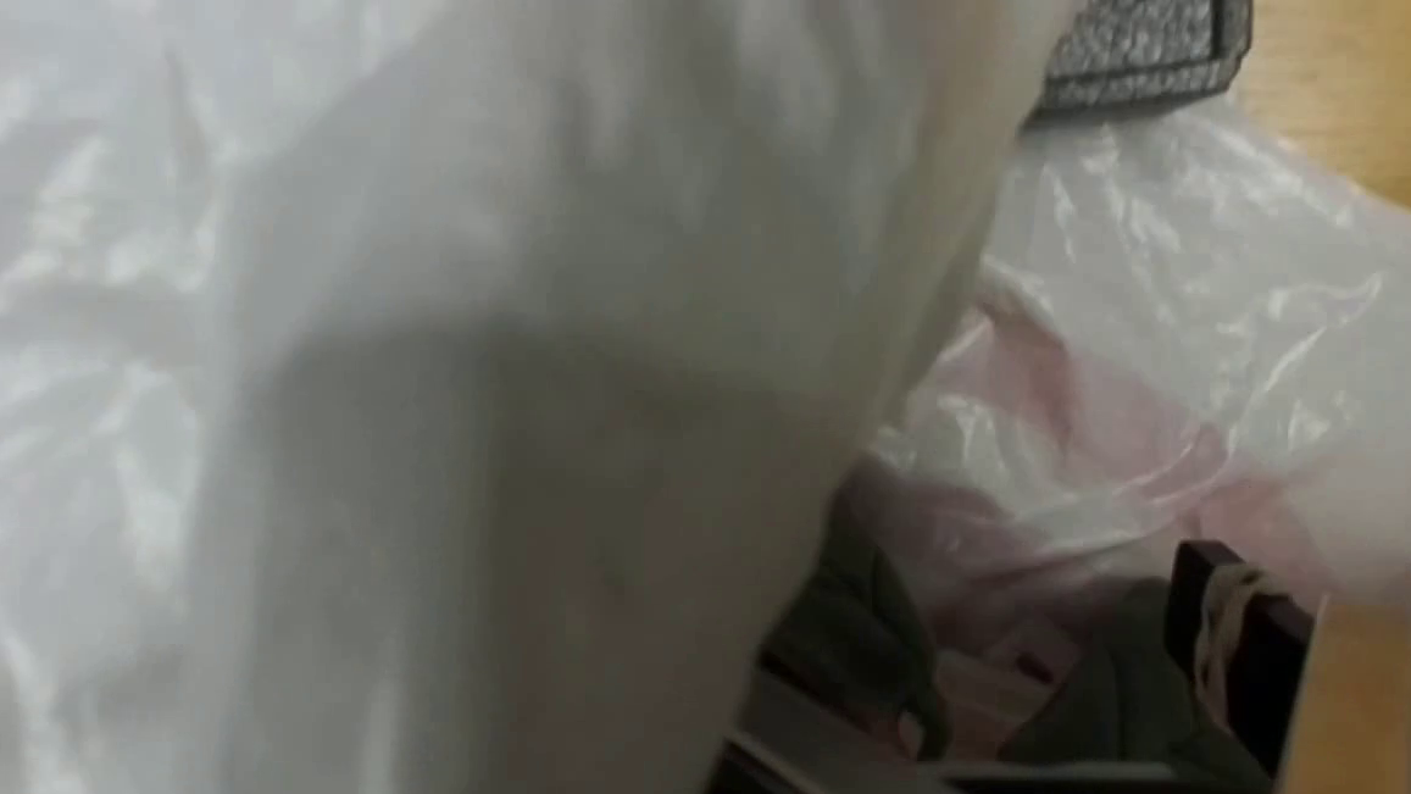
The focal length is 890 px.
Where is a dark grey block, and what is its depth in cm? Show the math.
Position in the image: (1148, 50)
Opposite edges: (1054, 57), (1243, 57)
Apparent span = 1243 - 1054 = 189 px
True span ≈ 3.5 cm
Depth = focal length * true span / apparent span = 890 * 3.5 / 189 = 16.5 cm
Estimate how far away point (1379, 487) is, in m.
0.200
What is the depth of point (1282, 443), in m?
0.199
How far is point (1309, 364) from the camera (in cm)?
19.9
